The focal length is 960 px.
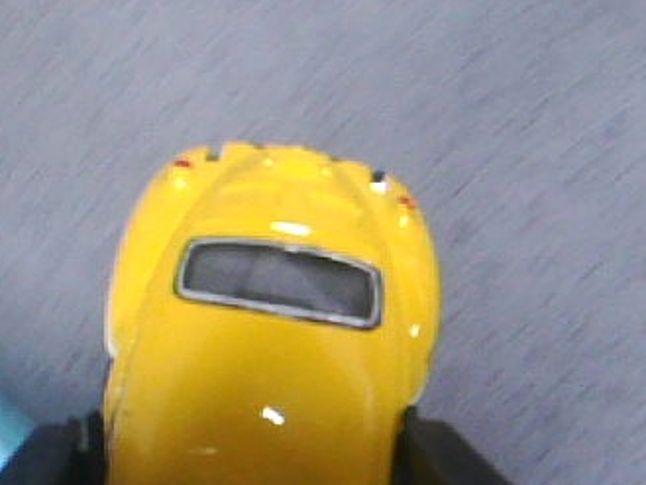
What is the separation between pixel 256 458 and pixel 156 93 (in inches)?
10.99

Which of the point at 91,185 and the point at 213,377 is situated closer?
the point at 213,377

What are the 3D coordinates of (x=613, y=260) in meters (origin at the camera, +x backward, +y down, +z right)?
(-0.333, 0.006, 0.097)

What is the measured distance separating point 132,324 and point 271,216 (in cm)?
2.3

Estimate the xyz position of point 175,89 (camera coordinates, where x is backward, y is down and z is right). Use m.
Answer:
(-0.372, -0.060, -0.057)

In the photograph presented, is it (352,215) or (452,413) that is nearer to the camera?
(352,215)

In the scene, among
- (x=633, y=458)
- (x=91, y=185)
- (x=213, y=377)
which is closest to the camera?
(x=213, y=377)

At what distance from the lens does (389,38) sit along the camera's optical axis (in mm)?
367

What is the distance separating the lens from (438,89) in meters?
0.359

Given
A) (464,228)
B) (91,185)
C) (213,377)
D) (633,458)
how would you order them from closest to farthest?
(213,377), (633,458), (464,228), (91,185)

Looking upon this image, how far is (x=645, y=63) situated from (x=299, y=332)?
0.271 metres

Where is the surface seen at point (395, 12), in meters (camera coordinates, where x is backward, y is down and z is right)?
(-0.370, -0.086, 0.027)

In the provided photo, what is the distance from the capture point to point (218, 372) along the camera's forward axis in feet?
0.375

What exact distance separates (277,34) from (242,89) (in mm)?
26

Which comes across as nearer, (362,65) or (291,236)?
(291,236)

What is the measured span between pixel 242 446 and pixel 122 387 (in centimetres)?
1.7

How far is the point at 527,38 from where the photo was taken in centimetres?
36.0

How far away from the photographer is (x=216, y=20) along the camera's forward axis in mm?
379

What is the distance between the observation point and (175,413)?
0.371 ft

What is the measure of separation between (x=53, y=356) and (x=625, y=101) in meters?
0.223

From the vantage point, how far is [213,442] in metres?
0.113

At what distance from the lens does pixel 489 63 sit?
0.359m

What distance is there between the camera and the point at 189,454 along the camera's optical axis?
0.112 m
